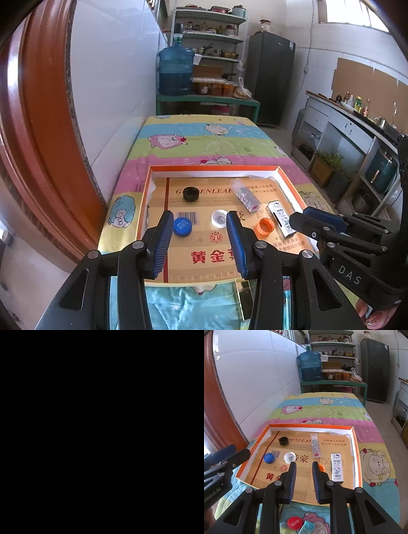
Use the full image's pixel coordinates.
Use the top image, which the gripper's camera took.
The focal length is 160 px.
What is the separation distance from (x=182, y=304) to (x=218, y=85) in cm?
128.6

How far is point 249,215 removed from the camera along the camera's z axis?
0.267 meters

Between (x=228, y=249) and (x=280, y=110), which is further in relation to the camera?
(x=280, y=110)

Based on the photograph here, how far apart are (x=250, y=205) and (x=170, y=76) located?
3.622 feet

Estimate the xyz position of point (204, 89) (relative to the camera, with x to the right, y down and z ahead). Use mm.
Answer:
(23, -649, 1088)

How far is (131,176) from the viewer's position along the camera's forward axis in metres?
0.333

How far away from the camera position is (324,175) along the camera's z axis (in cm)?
109.5

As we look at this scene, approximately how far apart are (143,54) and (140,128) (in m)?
0.349

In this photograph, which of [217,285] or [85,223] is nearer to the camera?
[217,285]

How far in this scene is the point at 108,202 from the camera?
28.8 centimetres

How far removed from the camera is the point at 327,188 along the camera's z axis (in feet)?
3.552

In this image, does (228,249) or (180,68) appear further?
(180,68)

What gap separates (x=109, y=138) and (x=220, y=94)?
105.9 centimetres

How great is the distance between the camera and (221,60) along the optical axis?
5.941 ft

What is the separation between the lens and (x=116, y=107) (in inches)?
12.92

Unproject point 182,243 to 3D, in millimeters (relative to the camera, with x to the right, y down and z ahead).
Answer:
(-28, 104, 219)

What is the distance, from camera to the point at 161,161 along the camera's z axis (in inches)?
15.25

